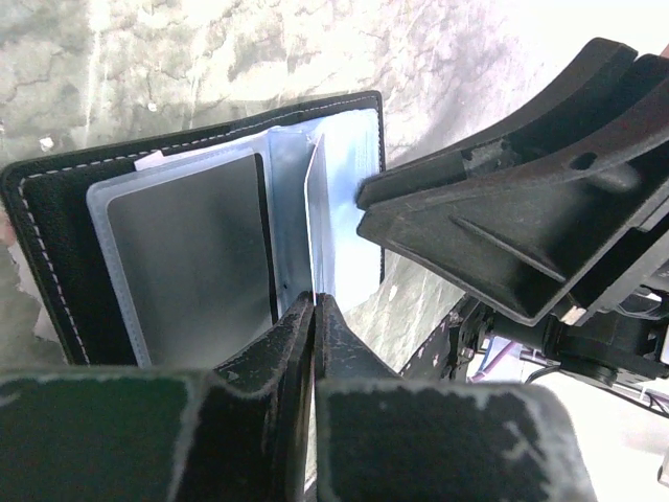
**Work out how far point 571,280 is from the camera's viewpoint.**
149 mm

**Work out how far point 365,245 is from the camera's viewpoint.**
201 mm

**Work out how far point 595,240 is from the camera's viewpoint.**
145 mm

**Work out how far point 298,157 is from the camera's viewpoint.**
133 mm

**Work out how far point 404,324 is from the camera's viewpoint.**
288 mm

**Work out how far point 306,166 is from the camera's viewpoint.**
134 mm

